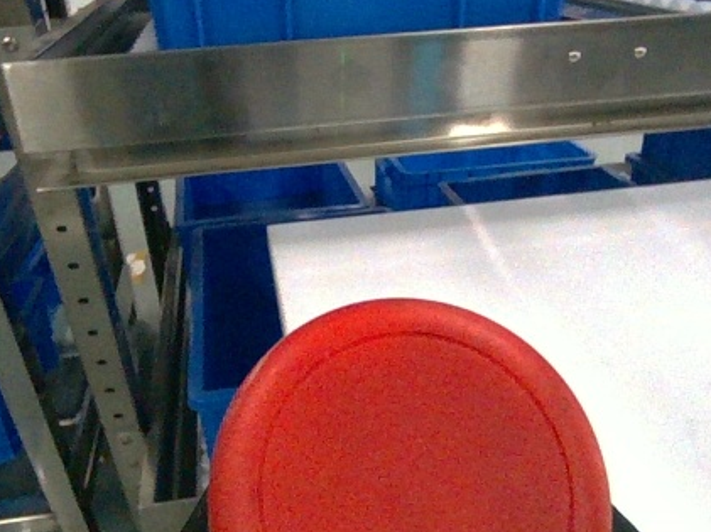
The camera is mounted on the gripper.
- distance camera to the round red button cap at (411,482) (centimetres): 6.7
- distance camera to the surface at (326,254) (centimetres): 59.0
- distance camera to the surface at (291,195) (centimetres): 154.8
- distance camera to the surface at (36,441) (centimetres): 82.6
